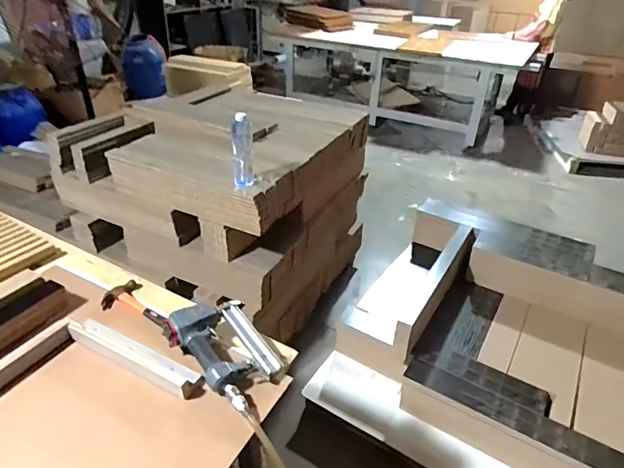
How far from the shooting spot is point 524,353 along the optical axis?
1.659 m

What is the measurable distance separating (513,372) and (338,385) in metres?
0.640

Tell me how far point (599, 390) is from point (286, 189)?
4.211ft

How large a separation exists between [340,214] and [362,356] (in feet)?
2.126

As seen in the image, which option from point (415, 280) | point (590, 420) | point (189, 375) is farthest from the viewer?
point (415, 280)

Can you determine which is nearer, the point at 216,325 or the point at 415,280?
the point at 216,325

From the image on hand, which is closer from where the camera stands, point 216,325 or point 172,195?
point 216,325

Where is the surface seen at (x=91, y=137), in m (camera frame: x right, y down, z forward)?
(-0.933, -0.408, 1.884)

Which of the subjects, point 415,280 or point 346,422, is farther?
point 415,280

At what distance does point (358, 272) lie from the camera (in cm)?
253.2

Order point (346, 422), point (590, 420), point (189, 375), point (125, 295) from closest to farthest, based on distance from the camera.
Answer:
1. point (189, 375)
2. point (125, 295)
3. point (590, 420)
4. point (346, 422)

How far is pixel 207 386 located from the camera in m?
0.883

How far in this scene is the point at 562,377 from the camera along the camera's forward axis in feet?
5.163

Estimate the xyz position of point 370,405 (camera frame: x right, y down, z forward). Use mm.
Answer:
(220, 640, 1662)

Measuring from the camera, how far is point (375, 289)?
2040 mm

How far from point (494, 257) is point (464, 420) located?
746 millimetres

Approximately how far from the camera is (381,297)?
1999 millimetres

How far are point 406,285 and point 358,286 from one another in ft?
1.536

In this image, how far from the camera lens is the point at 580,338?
1.756 meters

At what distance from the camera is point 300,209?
5.767 feet

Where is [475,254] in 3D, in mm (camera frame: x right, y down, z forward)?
(726, 90, 1974)

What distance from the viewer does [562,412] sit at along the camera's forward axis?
1455 mm

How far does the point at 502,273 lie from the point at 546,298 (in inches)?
7.65
